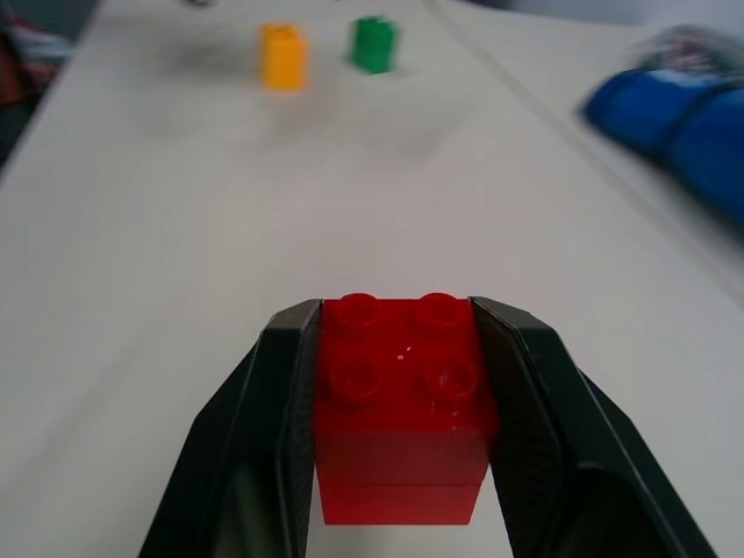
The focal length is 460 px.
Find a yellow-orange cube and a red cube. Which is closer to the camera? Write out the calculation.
Yellow-orange cube: pixel (284, 56), depth ≈ 33.4 cm
Red cube: pixel (400, 407), depth ≈ 7.6 cm
Compare the depths: 7.6 < 33.4
Closer to the camera: red cube
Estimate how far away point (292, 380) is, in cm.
6.4
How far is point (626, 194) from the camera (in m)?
0.323
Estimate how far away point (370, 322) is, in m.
0.087
